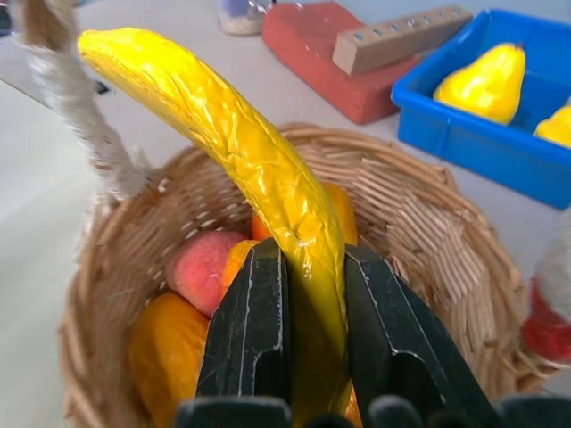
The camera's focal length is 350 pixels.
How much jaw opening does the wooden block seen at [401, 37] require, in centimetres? 4.6
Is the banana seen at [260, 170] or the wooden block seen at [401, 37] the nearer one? banana
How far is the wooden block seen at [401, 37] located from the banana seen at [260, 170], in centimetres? 38.4
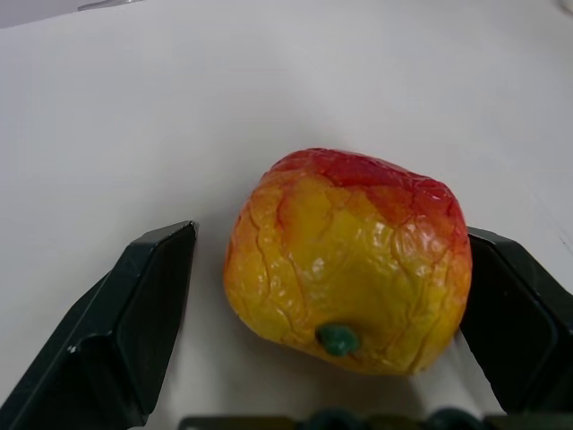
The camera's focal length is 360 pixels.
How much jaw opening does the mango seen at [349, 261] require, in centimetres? 4.9
